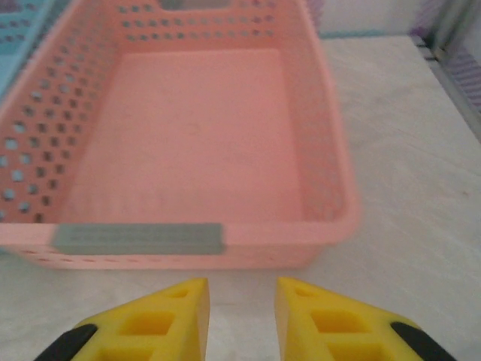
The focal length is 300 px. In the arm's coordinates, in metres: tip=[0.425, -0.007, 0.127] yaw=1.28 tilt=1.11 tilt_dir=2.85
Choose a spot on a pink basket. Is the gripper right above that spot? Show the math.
Pink basket: pixel (331, 150)
Where the gripper would land: (242, 348)
Offset right in the image ~ 0.053 m
Offset up in the image ~ 0.089 m
Image right, in the arm's axes = (cos(yaw), sin(yaw)) = (cos(1.28), sin(1.28)) = (0.287, 0.958)
Image up, in the arm's axes = (-sin(yaw), cos(yaw)) = (-0.958, 0.287)
Move = offset right * image right + offset up * image up = 0.053 * (0.287, 0.958) + 0.089 * (-0.958, 0.287) = (-0.070, 0.076) m
New position = tip + move = (0.425, -0.007) + (-0.070, 0.076) = (0.355, 0.069) m
Distance to move = sqrt((-0.070)**2 + 0.076**2) = 0.103 m
Lined up (within 0.02 m)? 0.103 >= 0.02, so no
